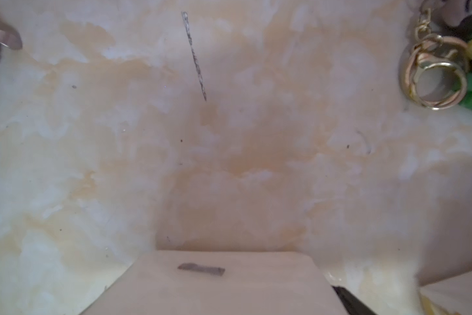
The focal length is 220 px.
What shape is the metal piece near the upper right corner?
A round ring
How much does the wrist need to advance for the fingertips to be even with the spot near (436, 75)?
0.061 m
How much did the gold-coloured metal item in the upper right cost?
The photo can't tell us what it cost.
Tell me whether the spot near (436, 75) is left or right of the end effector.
right
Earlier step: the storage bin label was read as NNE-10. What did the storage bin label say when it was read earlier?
NNE-10
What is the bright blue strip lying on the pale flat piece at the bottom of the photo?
The strip on the pale piece isn't bright blue; it's a dull grey mark.
